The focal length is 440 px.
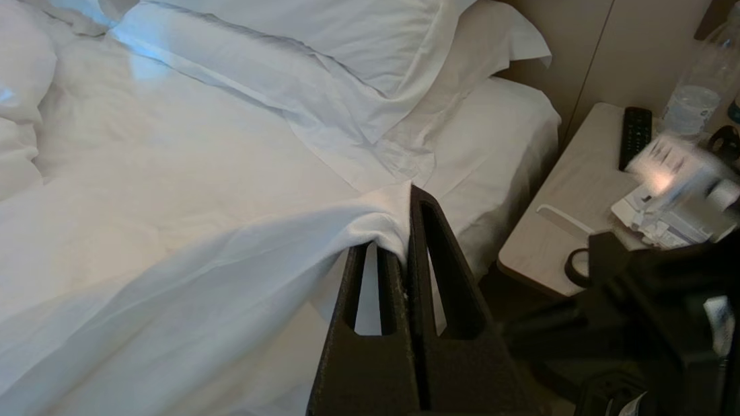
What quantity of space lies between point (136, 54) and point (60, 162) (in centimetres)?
35.2

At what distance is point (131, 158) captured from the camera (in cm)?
73.2

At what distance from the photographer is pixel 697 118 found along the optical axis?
2.385ft

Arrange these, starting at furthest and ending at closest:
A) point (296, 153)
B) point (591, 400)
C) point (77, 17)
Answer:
point (77, 17) → point (296, 153) → point (591, 400)

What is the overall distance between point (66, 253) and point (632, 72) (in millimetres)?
952

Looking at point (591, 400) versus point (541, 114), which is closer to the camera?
point (591, 400)

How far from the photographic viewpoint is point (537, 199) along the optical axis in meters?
0.723

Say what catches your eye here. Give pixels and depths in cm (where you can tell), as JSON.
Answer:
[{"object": "bed", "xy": [506, 142], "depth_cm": 73.5}, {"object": "remote", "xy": [635, 136], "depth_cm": 79.7}, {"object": "nightstand", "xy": [573, 197], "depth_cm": 72.0}, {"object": "water bottle", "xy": [708, 68]}]

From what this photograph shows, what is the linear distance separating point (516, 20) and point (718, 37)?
1.061 feet

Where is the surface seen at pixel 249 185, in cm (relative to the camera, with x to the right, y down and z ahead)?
(-18.7, -3.6, 67.2)

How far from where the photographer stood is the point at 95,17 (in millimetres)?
1025

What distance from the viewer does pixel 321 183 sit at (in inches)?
26.13

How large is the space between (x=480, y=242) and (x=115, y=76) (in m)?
0.817

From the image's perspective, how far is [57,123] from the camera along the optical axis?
2.637ft

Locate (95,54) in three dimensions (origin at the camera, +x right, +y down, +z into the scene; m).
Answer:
(-0.626, -0.349, 0.976)

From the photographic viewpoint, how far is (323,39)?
0.697 m

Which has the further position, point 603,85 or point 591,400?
point 603,85

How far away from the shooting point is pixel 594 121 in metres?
0.861
